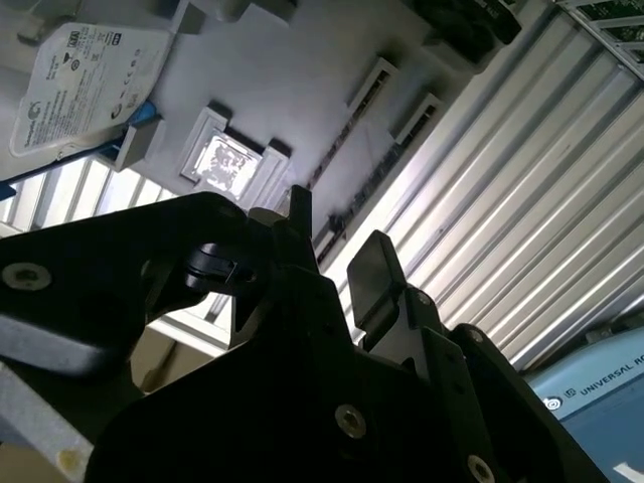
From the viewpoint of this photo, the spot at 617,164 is 28 centimeters away.
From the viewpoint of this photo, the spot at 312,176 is 28 centimeters away.
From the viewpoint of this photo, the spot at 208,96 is 26 centimeters away.
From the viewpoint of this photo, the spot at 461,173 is 29 centimeters away.
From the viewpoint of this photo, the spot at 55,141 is 18 centimeters away.
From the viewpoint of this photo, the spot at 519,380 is 10 centimeters away.
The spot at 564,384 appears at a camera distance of 34 centimeters.
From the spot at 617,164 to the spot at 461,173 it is 11 centimeters.
